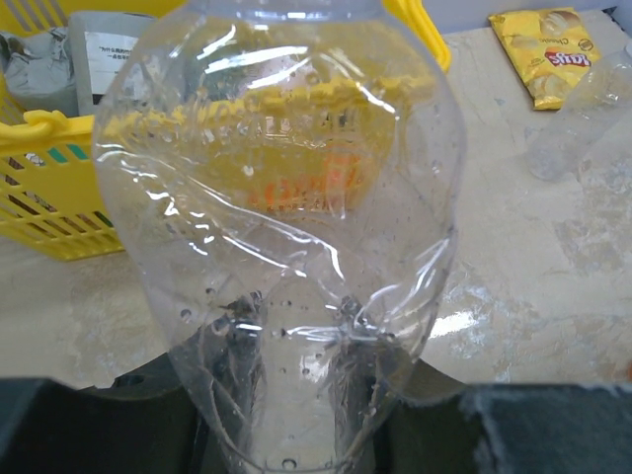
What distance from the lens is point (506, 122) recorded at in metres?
0.60

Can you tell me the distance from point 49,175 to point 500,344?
0.48 meters

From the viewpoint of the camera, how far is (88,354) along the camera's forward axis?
0.41 metres

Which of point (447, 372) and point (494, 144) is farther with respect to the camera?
point (494, 144)

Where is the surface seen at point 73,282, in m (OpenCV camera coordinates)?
(-0.291, 0.050, 0.446)

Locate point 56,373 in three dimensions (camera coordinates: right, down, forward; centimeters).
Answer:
(-28.0, 14.1, 40.1)

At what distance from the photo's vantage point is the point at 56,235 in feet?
1.28

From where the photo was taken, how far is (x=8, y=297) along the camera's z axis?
0.43 metres

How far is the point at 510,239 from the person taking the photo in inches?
19.95

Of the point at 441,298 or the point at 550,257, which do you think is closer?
the point at 441,298

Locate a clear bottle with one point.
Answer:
(287, 197)

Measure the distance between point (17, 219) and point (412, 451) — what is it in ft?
1.37

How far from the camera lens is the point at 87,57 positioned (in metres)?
0.38

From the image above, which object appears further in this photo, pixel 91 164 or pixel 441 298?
pixel 441 298

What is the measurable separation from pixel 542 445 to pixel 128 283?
0.49 metres

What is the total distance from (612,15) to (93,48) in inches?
37.30

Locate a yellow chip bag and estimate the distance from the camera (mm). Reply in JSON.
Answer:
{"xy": [549, 49], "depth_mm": 652}

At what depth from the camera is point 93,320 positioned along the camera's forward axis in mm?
428

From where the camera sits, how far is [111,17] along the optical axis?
1.231 ft
